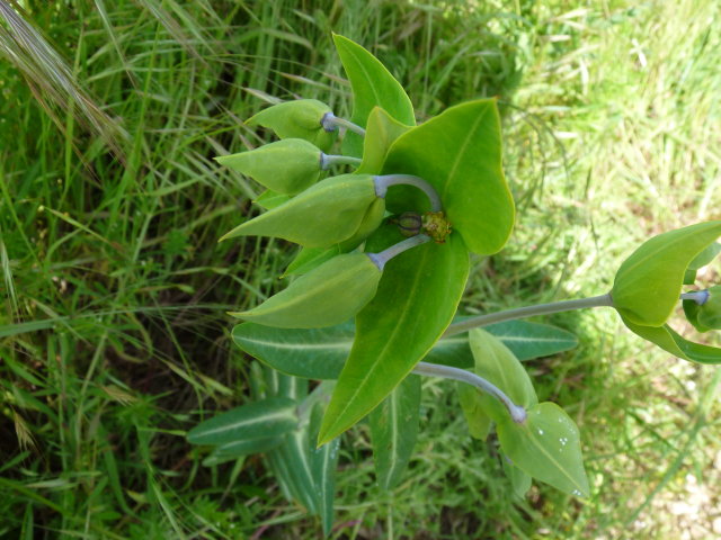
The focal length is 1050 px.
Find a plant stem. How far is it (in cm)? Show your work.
Position in the image: (528, 312)
Opposite edges: (443, 334), (610, 296)
Apparent size = √((610 - 443)² + (334 - 296)²) = 171 px
True size ≈ 5.0 cm
Distance from the camera = focal length × true size / apparent size = 1050 × 5.0 / 171 = 30.7 cm
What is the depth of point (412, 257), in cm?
28.4
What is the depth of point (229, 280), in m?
0.46
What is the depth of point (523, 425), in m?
0.32
